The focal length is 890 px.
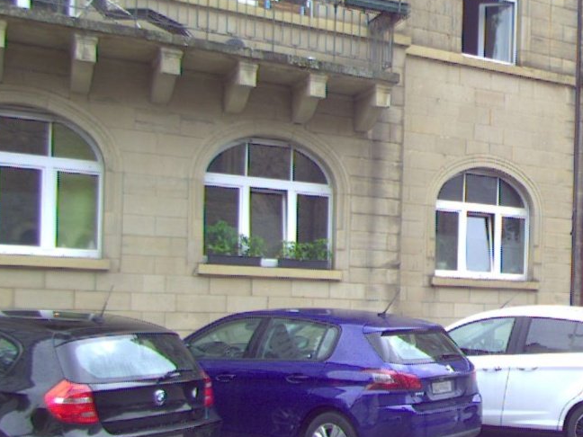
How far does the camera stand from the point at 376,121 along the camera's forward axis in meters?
14.5

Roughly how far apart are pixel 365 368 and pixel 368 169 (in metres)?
6.90

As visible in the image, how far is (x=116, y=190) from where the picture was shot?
13.2 m

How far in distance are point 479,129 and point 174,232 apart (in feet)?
18.2

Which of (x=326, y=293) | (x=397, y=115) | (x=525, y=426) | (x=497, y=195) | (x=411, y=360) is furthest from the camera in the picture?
(x=497, y=195)

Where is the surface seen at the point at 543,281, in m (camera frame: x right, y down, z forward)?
(4.56, 1.06, 15.75)

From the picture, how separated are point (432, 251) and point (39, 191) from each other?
6128mm

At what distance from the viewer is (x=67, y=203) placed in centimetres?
1355

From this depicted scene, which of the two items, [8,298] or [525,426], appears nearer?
[525,426]

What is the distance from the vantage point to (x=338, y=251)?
1415 centimetres

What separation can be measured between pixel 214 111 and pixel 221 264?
2.13m

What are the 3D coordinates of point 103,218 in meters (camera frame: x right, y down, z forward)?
(-2.46, 0.03, 13.18)

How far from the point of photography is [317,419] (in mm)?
7908

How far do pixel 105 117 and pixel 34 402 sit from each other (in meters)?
7.25

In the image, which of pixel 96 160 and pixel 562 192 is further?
pixel 562 192

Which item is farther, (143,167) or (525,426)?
(143,167)

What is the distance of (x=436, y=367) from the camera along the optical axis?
26.1 feet

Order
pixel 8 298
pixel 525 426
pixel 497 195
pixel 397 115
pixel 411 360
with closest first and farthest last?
1. pixel 411 360
2. pixel 525 426
3. pixel 8 298
4. pixel 397 115
5. pixel 497 195

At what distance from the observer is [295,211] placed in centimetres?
1766

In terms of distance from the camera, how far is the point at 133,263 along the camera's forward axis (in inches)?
522

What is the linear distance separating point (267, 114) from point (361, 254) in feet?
8.12

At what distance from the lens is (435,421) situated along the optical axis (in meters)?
7.86

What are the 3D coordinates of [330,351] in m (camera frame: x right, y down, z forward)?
(0.35, 1.14, 8.09)
